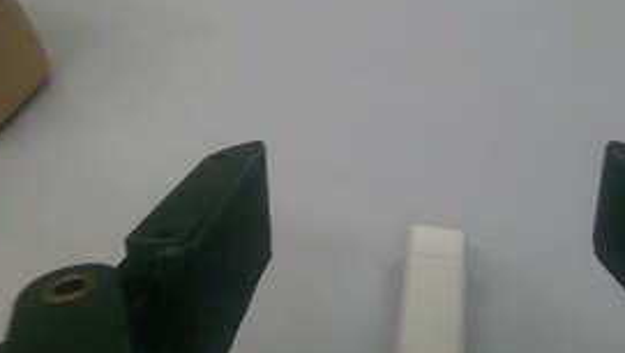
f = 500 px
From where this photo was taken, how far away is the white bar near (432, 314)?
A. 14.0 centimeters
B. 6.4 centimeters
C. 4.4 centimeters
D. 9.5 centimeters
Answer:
A
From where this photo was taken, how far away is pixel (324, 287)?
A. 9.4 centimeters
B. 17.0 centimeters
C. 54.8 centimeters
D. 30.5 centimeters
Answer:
B
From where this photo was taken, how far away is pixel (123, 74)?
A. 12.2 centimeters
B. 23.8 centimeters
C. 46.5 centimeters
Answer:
B
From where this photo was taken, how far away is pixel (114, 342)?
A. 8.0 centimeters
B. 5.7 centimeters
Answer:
B
